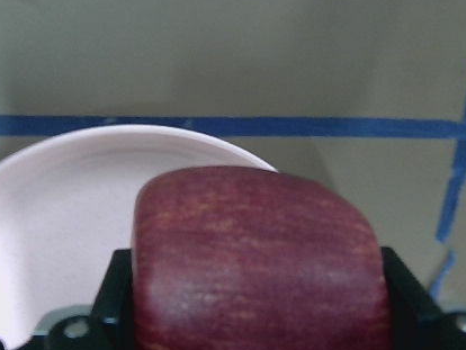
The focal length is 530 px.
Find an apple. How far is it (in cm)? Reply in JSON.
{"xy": [262, 316], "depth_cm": 11.9}
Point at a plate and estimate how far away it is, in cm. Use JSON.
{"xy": [19, 250], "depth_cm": 25.0}
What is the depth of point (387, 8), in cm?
23.8
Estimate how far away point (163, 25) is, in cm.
23.0
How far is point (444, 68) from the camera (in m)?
0.25
